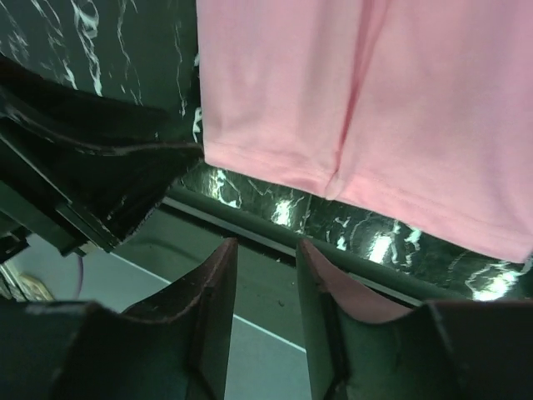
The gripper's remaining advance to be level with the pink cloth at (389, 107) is 7.7 cm.
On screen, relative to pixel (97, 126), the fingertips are lower.
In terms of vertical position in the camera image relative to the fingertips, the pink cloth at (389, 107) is further up.
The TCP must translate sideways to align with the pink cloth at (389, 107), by 6.9 cm to the right.
